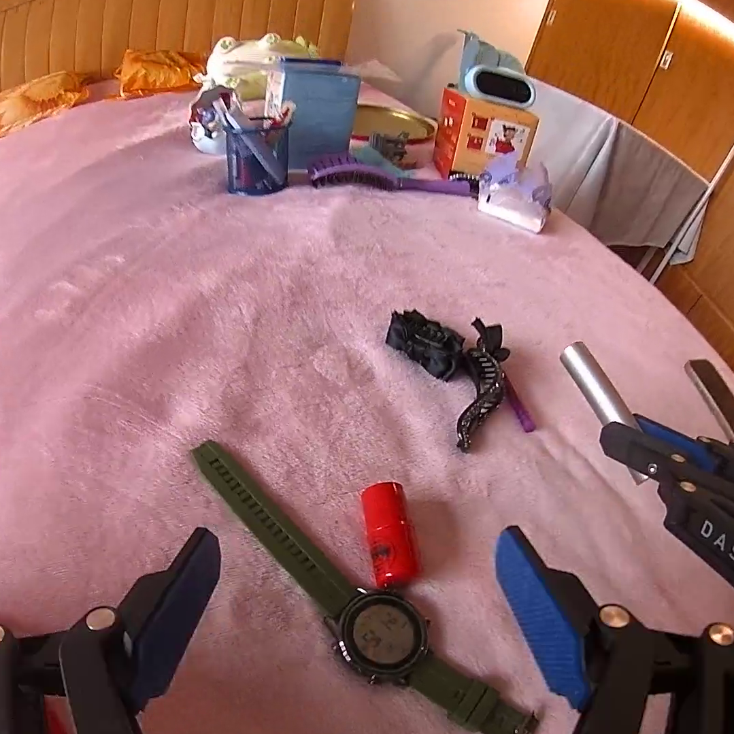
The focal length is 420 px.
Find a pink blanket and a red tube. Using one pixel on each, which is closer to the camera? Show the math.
Pink blanket: pixel (67, 309), depth ≈ 26.8 cm
Red tube: pixel (392, 539), depth ≈ 20.2 cm
Compare the depths: 20.2 < 26.8
Closer to the camera: red tube
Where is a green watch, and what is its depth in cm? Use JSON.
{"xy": [380, 632], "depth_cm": 18.3}
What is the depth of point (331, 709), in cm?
15.7
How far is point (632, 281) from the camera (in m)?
0.491
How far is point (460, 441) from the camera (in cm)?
26.7
